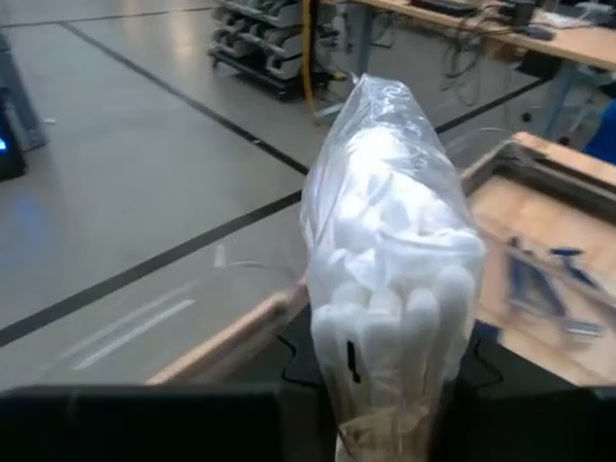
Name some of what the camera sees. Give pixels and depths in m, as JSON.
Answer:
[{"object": "white packet", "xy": [392, 282], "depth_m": 0.060}]

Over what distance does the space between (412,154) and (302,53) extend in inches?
114.98

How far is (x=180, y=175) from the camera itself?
211.1 cm

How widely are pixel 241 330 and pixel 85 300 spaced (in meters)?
1.364

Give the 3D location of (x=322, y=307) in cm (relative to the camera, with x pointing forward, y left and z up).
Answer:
(6.5, -0.2, -1.2)

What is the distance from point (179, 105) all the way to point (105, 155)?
695mm

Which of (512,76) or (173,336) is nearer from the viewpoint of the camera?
(173,336)

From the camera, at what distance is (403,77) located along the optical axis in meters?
3.304

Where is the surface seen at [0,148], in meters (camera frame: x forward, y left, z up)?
(1.977, 1.412, 0.381)

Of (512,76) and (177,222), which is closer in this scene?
(177,222)

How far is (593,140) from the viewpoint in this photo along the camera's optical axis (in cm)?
211.8

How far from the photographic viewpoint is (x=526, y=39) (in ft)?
5.275

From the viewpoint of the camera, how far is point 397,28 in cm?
409.2

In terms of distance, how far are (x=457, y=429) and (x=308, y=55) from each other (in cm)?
292.8

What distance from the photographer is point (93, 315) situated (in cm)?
142.2

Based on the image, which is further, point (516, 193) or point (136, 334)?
point (516, 193)

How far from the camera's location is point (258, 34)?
9.315ft

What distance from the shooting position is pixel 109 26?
3948mm
